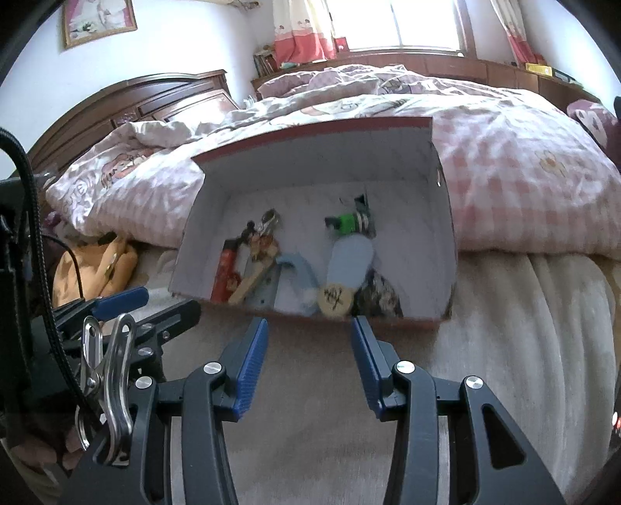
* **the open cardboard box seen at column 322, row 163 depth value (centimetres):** 24.9
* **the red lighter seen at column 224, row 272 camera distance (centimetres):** 26.6
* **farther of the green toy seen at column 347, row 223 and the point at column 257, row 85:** point at column 257, row 85
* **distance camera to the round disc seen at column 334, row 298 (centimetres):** 19.7
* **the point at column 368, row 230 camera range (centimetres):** 23.0
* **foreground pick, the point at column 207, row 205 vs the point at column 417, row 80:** point at column 207, row 205
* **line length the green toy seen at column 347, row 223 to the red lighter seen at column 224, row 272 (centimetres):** 15.0
